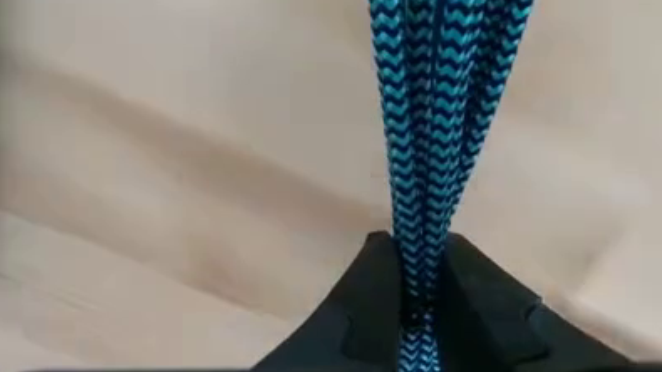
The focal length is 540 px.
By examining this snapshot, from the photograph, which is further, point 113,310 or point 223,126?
point 113,310

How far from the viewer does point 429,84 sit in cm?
7.5

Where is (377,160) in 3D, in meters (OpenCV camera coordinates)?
(0.013, -0.007, 0.153)

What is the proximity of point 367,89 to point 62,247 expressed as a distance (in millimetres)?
108

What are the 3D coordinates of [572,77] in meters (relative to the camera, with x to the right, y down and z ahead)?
(0.064, -0.028, 0.138)

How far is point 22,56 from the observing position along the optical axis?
15.2cm

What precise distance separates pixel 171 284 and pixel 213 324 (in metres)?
0.02

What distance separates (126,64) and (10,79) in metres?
0.03

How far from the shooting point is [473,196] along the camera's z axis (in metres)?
0.15

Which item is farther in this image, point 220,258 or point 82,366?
point 82,366

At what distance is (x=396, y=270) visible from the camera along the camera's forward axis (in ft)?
0.28

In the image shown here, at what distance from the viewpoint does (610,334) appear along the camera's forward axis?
168 mm

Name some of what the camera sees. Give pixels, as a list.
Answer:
- teal cable [439, 41]

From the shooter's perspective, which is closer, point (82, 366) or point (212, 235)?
point (212, 235)

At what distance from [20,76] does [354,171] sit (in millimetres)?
96

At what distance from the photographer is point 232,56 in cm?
14.6

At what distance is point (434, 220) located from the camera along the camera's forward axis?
0.08m

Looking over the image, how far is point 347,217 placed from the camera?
0.16 m
